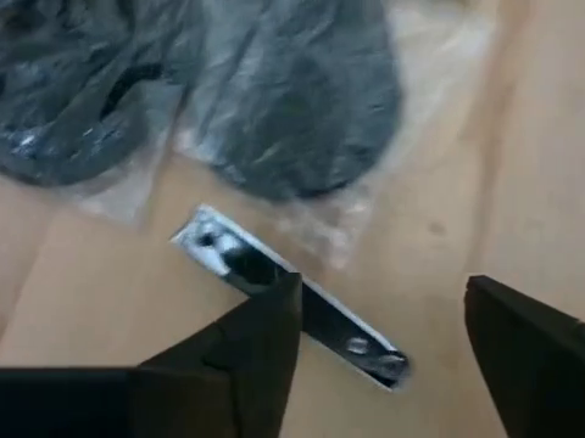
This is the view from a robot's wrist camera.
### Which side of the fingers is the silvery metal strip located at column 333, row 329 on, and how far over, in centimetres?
1.4 centimetres left.

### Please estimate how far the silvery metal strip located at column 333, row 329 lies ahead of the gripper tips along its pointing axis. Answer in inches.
Approx. 0.3 inches.

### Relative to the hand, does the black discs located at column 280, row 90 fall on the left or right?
Left.

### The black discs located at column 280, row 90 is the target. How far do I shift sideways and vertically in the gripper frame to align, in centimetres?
3.2 centimetres left and 5.0 centimetres up.

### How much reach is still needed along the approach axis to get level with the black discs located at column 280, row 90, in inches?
Approx. 1.9 inches.

